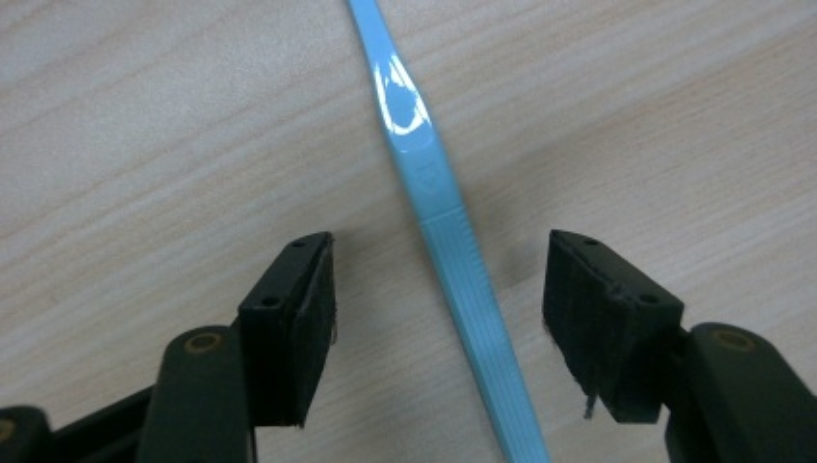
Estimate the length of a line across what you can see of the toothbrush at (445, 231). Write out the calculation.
Actual span ≈ 1.3 cm
Endpoints: (423, 240), (469, 223)
Apparent span = √((469 - 423)² + (240 - 223)²) = 49 px
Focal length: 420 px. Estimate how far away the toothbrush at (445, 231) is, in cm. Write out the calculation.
Distance = focal length × actual span / apparent span = 420 × 1.3 / 49 = 11.1 cm
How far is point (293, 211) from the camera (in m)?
0.110
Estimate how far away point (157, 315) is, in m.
0.112
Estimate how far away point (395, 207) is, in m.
0.112
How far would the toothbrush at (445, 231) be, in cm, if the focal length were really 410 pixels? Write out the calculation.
Distance = focal length × actual span / apparent span = 410 × 1.3 / 49 = 10.9 cm
